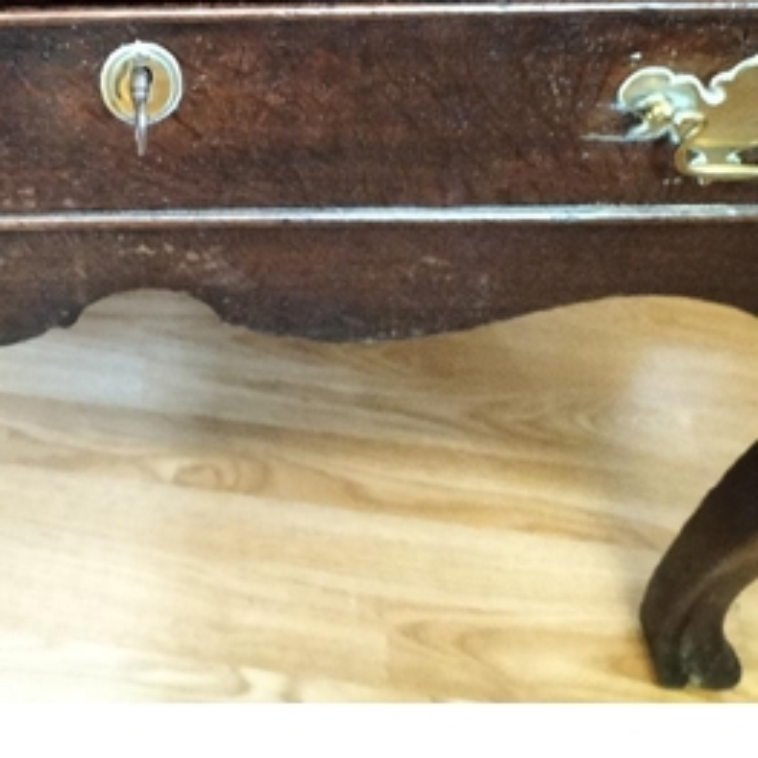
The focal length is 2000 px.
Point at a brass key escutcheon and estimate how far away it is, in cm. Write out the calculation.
Pixel: (142, 87)
Opposite edges: (139, 41), (139, 157)
Apparent span = 157 − 41 = 116 px
Actual span ≈ 4.7 cm
Distance from the camera = focal length × actual span / apparent span = 2000 × 4.7 / 116 = 81.0 cm
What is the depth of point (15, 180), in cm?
85.2
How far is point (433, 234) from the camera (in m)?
0.877
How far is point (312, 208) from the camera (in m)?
0.866
